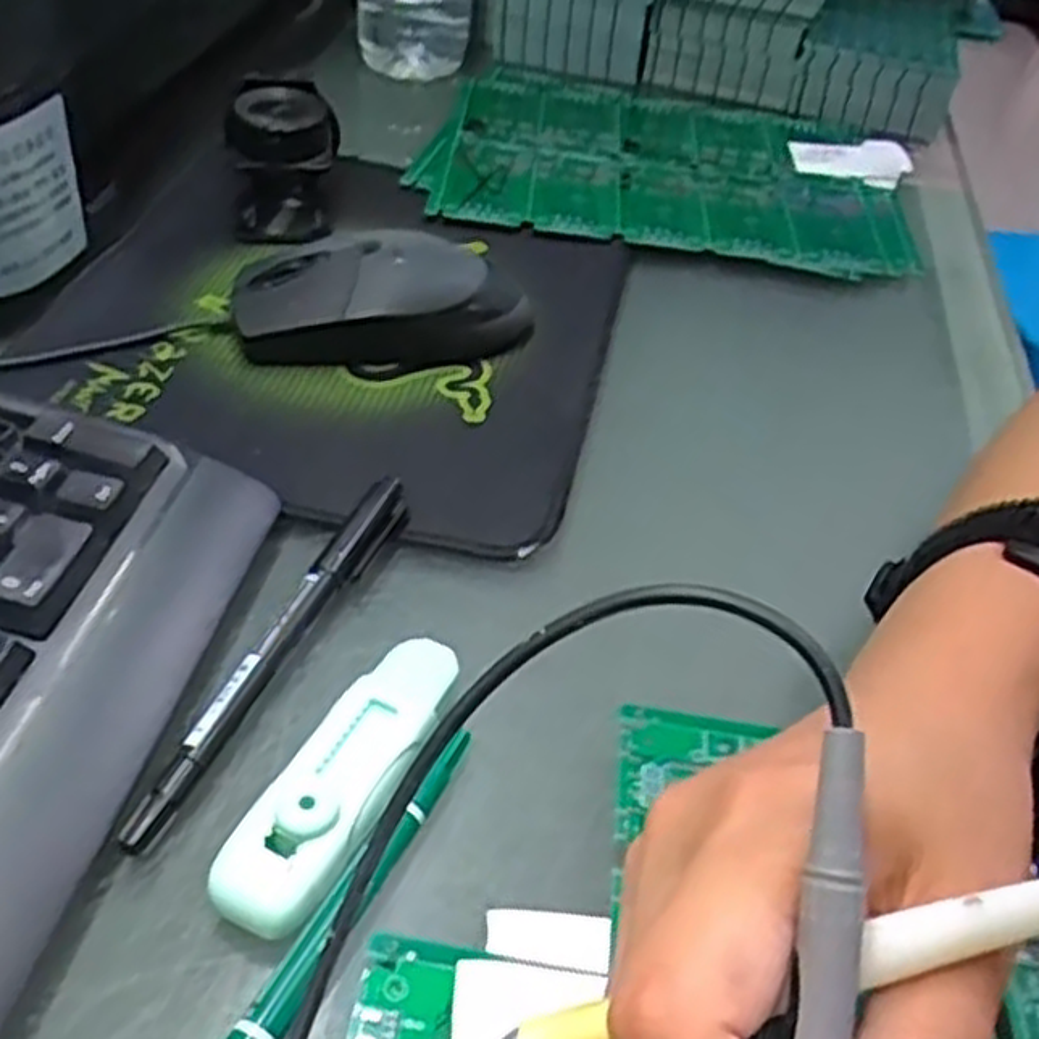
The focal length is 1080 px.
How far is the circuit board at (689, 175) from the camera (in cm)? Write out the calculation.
Edges: (401, 178), (918, 255)
Physical size parallel to the image plane ≈ 27.0 cm
Size in the image = sqrt((918 - 401)^2 + (255 - 178)^2) = 523 px
Distance = focal length * physical size / size in the image = 1080 * 27.0 / 523 = 55.8 cm
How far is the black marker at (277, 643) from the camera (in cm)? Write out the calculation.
Edges: (402, 485), (120, 848)
Physical size parallel to the image plane ≈ 12.9 cm
Size in the image = sqrt((402 - 120)^2 + (848 - 485)^2) = 460 px
Distance = focal length * physical size / size in the image = 1080 * 12.9 / 460 = 30.3 cm
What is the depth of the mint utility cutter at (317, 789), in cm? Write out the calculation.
Edges: (436, 640), (232, 925)
Physical size parallel to the image plane ≈ 8.7 cm
Size in the image = sqrt((436 - 232)^2 + (925 - 640)^2) = 350 px
Distance = focal length * physical size / size in the image = 1080 * 8.7 / 350 = 26.8 cm
